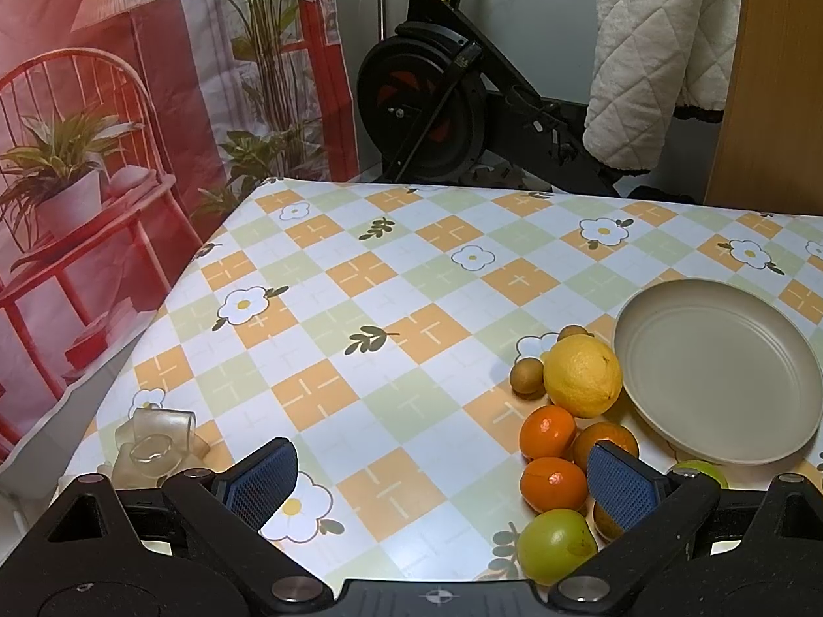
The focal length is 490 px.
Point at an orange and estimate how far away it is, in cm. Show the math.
Position in the image: (548, 431)
Edges: (519, 436), (577, 427)
Size in the image = sqrt((577 - 519)**2 + (436 - 427)**2) = 59 px
Real size ~ 4.0 cm
Depth = focal length * real size / size in the image = 490 * 4.0 / 59 = 33.2 cm
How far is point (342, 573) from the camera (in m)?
0.279
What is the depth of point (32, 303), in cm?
66.4
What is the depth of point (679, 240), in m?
0.502
